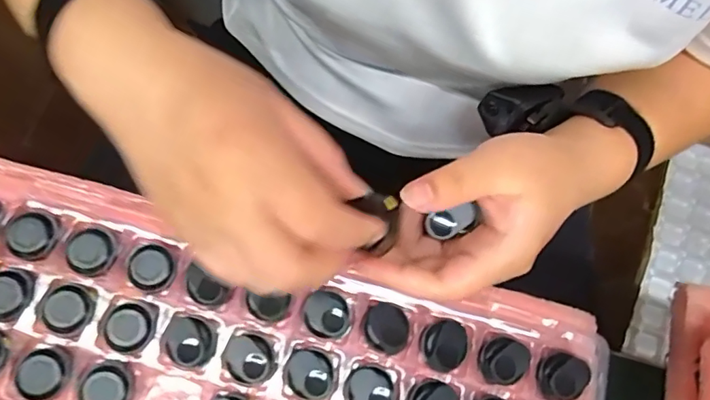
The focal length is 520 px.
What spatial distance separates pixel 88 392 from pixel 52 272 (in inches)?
2.96

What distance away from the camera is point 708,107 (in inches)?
13.58

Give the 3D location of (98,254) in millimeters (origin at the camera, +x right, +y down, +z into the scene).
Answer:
(-155, 33, 313)

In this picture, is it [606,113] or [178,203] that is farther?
[606,113]

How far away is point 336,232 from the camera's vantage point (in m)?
0.22

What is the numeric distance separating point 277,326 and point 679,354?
0.877ft

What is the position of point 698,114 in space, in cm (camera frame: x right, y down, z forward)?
(22.5, -5.6, 33.9)

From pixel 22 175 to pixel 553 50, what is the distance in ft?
1.10

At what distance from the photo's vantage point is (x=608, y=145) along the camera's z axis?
0.30 m

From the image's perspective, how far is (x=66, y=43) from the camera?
24.4 cm

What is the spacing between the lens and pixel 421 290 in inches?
9.87

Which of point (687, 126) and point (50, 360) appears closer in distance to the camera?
point (50, 360)

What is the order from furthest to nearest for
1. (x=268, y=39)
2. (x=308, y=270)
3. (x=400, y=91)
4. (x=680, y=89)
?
1. (x=268, y=39)
2. (x=400, y=91)
3. (x=680, y=89)
4. (x=308, y=270)

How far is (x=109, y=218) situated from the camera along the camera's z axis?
319 millimetres

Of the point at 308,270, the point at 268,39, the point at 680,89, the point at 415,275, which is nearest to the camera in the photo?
the point at 308,270

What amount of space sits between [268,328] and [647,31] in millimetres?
269

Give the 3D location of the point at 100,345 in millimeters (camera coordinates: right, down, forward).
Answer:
(-148, 84, 302)

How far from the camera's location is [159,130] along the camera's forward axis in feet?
0.70

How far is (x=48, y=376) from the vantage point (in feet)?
0.97

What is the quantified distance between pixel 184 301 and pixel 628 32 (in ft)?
0.97

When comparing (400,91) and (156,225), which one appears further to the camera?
(400,91)

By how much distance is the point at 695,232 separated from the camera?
0.81 m

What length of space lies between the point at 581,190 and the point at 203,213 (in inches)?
7.81
